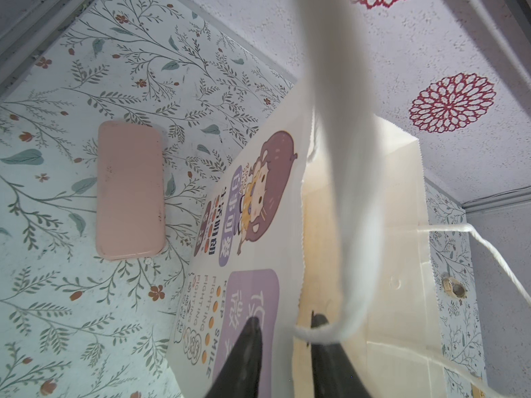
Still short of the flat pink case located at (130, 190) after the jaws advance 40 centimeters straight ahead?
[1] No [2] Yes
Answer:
[1]
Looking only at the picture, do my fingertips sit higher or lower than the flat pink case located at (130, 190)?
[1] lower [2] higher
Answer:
[1]
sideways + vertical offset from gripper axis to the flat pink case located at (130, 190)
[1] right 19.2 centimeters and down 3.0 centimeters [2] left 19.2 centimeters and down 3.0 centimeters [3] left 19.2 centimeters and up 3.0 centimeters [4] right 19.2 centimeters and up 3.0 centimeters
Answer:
[2]
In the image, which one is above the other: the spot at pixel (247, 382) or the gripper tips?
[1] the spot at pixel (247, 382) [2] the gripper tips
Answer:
[2]
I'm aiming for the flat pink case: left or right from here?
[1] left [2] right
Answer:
[1]
